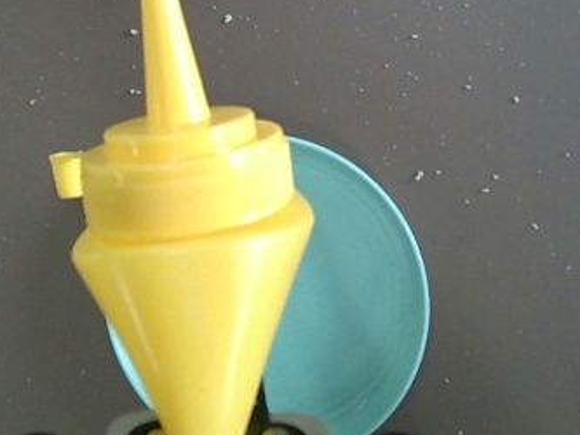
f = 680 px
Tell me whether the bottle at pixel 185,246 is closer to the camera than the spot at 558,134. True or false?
true
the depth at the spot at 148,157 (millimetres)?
115 mm or so.
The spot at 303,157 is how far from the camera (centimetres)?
I'd say 39.2 cm.
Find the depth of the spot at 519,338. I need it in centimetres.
Its depth is about 40.4 cm.
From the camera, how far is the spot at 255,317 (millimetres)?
Roughly 116 mm from the viewpoint.
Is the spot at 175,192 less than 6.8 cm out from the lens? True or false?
false
